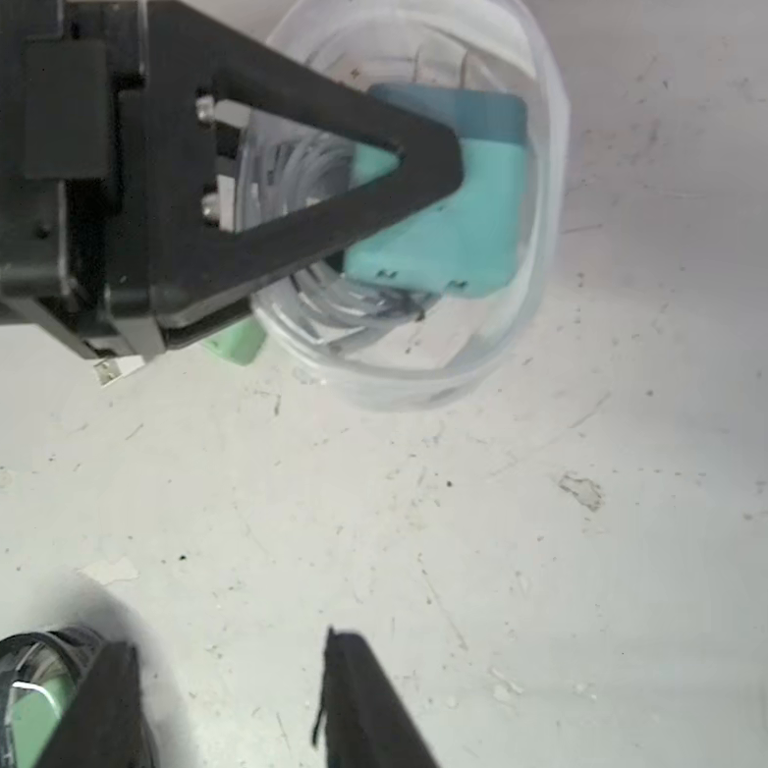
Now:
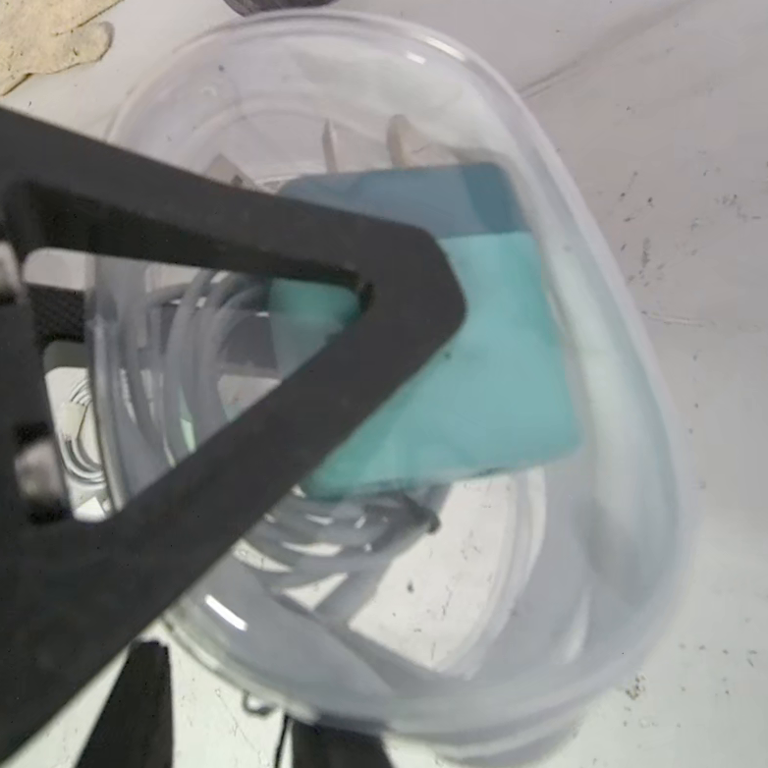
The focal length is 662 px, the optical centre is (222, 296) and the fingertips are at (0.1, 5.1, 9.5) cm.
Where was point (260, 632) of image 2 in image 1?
[301, 339]
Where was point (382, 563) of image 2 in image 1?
[386, 327]
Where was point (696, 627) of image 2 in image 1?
[654, 454]
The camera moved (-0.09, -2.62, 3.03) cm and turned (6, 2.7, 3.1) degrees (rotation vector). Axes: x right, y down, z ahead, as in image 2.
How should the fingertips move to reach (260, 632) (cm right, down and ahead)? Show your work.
Match in image 1: (301, 339)
Lens distortion: small, but non-square pixels can throw off triangulation
Depth by eye ≈ 9.0 cm
Right of the camera ≈ 0.5 cm
Down from the camera ≈ 4.3 cm
Offset = (right, down, depth) - fingertips = (0.5, 4.3, 9.0) - (0.1, 5.1, 9.5) = (0.4, -0.8, -0.5) cm
If I closed now, would that point be between the fingertips? yes
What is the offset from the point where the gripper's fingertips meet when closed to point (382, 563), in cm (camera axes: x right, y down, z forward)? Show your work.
Match in image 1: (386, 327)
Lens distortion: small, but non-square pixels can throw off triangulation
Depth by eye ≈ 10.8 cm
Right of the camera ≈ 2.6 cm
Down from the camera ≈ 4.1 cm
Offset = (right, down, depth) - fingertips = (2.6, 4.1, 10.8) - (0.1, 5.1, 9.5) = (2.5, -1.0, 1.3) cm
If I closed now, would that point be between the fingertips? no
